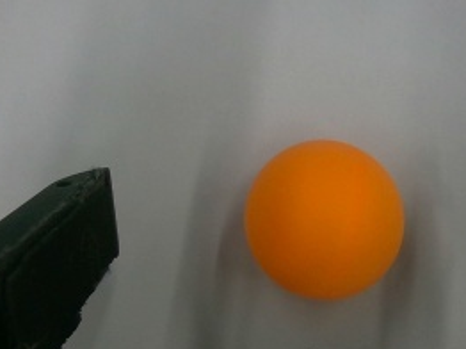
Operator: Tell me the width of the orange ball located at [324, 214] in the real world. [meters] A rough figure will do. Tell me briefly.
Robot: The orange ball located at [324, 214] measures 0.04 meters across.
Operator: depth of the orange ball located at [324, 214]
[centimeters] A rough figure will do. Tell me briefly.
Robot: Along the camera's viewing axis, the orange ball located at [324, 214] is 9 centimeters out.
